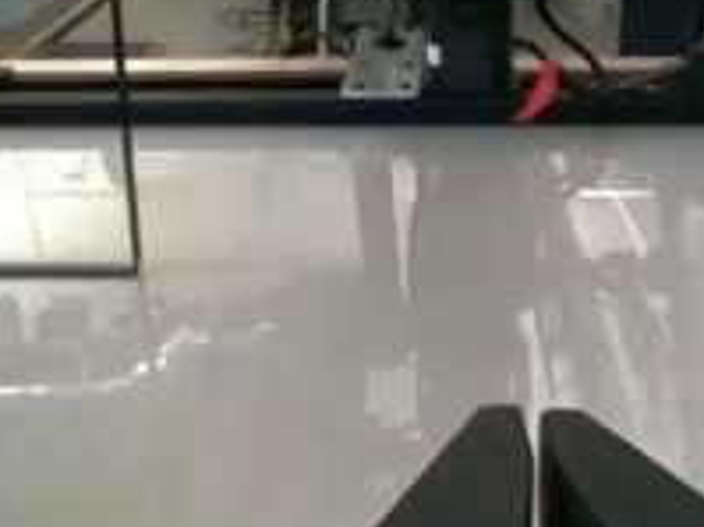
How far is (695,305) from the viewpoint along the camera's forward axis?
0.39 metres

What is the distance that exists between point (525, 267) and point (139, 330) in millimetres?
138

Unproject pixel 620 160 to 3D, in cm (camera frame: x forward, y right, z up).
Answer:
(49.1, 11.7, 4.5)

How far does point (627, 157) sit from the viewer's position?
19.45 inches

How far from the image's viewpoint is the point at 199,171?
49.5 centimetres

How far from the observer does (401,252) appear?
429mm

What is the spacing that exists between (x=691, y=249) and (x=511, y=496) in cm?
36.1

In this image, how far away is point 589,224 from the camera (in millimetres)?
444

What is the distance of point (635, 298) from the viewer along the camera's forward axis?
0.40 metres

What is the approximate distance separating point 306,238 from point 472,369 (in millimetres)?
104

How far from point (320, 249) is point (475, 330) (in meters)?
0.08

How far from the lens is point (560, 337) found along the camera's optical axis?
377mm

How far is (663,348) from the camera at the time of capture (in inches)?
14.57

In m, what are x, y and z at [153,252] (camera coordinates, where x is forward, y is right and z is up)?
(0.436, -0.073, 0.004)

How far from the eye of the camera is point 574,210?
1.486 ft

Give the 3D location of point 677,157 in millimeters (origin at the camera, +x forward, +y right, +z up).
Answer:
(492, 143, 46)
